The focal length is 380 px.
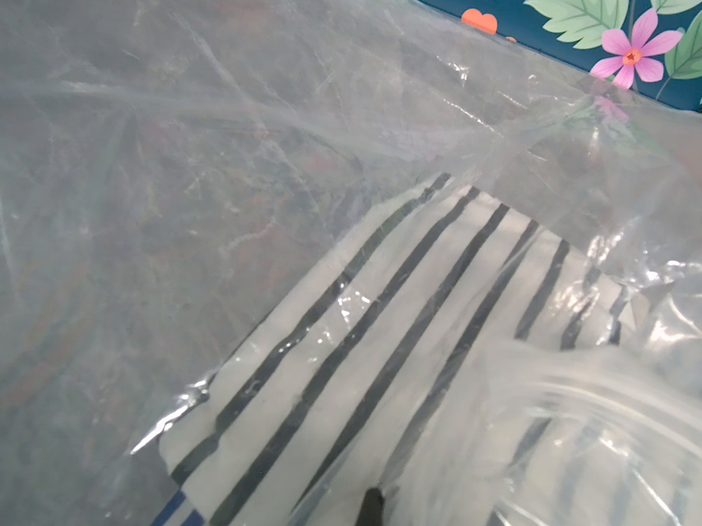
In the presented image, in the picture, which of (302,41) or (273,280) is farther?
(302,41)

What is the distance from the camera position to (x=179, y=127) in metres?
0.23

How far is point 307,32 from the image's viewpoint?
0.28 meters

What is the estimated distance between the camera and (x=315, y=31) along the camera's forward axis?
28.7cm

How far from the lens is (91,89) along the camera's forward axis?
240mm

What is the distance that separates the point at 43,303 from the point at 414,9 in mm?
314

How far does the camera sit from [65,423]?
0.16 metres

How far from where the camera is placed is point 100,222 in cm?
20.1

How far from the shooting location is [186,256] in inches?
7.68

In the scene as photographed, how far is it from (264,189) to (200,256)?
1.91 inches

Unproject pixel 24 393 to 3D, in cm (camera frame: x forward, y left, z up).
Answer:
(16.4, 12.8, -4.9)

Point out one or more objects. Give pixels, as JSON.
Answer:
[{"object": "black-striped garment", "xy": [365, 332]}]

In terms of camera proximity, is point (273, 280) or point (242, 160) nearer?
point (273, 280)

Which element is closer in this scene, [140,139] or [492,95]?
[140,139]

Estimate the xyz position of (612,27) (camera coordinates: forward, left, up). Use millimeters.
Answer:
(289, -212, 178)

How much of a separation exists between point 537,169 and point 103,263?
253 millimetres

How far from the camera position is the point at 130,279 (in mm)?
188

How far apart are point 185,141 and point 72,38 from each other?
0.10 m
